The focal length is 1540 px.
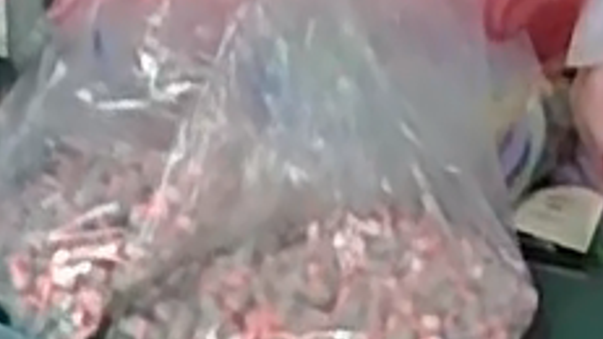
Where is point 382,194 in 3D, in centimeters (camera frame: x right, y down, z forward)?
(4.1, 1.3, 79.0)

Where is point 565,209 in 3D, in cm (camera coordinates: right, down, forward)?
(16.2, 2.5, 94.3)

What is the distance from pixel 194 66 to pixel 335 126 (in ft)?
0.368

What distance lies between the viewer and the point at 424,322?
0.710 metres

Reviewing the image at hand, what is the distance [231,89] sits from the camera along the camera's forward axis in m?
0.762

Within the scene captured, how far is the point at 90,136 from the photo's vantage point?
2.629ft

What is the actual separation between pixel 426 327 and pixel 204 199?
0.127m

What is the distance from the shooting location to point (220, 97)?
29.84 inches

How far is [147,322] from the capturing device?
735mm

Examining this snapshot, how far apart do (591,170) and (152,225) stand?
1.035 feet

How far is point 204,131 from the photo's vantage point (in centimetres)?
75.0

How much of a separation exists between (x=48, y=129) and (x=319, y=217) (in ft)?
0.488

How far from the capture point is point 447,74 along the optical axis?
0.824 metres

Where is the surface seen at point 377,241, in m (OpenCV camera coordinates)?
(0.038, 0.036, 0.783)

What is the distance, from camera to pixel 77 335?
2.379 ft

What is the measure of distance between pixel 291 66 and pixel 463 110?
127 mm

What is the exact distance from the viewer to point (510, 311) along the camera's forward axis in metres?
0.733
